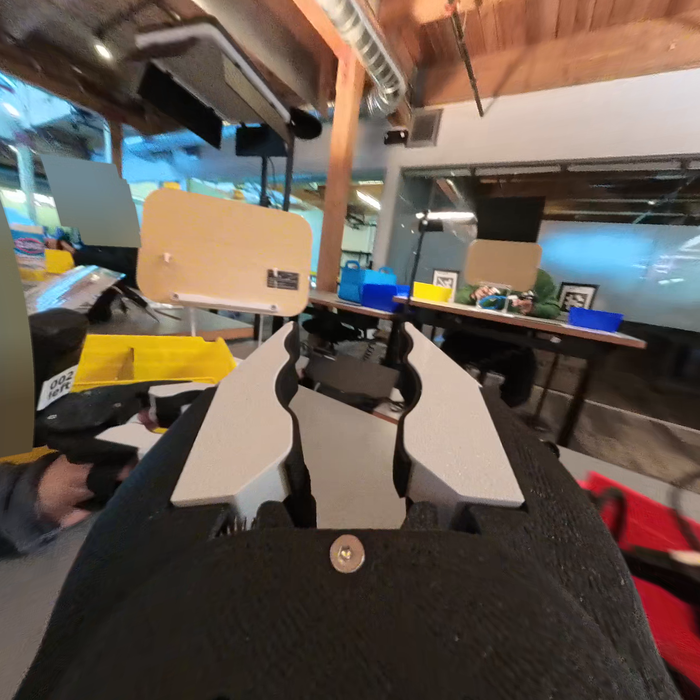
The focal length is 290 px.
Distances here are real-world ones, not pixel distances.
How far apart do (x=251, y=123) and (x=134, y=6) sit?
4546mm

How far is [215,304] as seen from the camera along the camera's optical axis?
1.982 ft

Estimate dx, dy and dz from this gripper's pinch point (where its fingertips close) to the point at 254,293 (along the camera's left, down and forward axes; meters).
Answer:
(0.210, -0.111, 0.491)

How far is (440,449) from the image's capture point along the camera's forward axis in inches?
2.87

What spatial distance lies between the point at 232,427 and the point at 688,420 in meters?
4.42

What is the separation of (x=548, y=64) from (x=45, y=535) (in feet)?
15.01

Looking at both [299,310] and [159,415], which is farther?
[299,310]

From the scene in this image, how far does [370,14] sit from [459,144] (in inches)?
71.59

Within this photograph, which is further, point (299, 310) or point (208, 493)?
point (299, 310)

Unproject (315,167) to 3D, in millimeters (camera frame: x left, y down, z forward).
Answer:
(538, -2812, 4535)

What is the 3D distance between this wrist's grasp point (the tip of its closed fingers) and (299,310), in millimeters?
539

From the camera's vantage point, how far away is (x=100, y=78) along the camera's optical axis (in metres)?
4.57

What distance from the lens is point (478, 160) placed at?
11.207 ft

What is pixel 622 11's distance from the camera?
2482 millimetres

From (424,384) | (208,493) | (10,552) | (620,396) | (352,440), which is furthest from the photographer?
(620,396)

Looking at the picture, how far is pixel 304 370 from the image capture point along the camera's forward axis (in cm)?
78.9

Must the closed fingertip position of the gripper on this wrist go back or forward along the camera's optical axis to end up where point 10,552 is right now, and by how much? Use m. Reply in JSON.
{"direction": "forward", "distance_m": 0.088}

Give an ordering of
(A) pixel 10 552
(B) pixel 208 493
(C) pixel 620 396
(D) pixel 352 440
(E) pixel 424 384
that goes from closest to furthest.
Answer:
(B) pixel 208 493, (E) pixel 424 384, (A) pixel 10 552, (D) pixel 352 440, (C) pixel 620 396

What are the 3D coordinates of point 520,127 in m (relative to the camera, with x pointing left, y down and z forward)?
(-1.833, -2.402, 3.165)

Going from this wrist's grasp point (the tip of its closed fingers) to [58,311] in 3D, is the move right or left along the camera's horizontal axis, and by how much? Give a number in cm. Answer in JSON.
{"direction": "left", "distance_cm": 23.3}

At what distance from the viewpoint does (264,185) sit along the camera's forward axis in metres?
0.86

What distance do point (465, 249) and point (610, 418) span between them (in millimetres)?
2399

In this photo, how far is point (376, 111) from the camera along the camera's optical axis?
3029 millimetres

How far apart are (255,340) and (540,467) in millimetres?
976

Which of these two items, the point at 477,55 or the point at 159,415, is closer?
the point at 159,415

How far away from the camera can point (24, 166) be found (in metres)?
4.74

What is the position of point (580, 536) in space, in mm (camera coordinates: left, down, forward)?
(-44, 36, 56)
